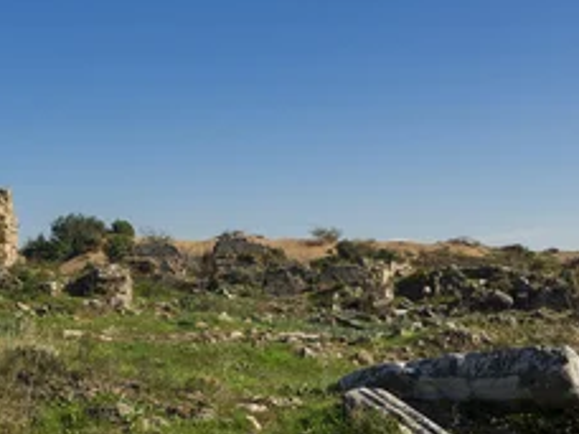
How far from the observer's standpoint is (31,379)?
25.2 feet

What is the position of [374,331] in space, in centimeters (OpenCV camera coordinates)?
(145, 206, 1599)

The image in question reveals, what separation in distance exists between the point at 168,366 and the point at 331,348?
3546 millimetres

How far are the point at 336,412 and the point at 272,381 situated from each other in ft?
6.46

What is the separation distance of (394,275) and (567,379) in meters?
22.6

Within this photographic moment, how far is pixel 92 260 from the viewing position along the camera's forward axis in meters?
32.5

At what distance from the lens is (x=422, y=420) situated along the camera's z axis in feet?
26.5

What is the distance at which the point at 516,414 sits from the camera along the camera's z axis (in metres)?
8.22

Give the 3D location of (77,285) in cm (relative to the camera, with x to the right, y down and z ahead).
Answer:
(-413, 134, 1659)

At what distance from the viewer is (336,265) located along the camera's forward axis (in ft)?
92.3

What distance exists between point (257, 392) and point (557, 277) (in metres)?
21.1

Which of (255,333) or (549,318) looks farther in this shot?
(549,318)

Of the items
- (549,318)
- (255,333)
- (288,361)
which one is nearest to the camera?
(288,361)

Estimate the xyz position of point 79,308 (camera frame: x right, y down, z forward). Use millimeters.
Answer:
(-3596, 1578, 14621)

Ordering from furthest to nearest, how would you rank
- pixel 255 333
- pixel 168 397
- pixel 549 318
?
pixel 549 318
pixel 255 333
pixel 168 397

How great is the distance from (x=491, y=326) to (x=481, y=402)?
8.19m

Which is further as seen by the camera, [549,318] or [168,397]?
[549,318]

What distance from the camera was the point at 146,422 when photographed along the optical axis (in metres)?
6.96

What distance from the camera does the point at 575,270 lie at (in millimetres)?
32912

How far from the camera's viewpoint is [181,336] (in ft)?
41.9

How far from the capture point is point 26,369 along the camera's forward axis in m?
7.84

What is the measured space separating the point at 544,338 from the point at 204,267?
53.5ft

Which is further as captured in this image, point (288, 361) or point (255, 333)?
point (255, 333)
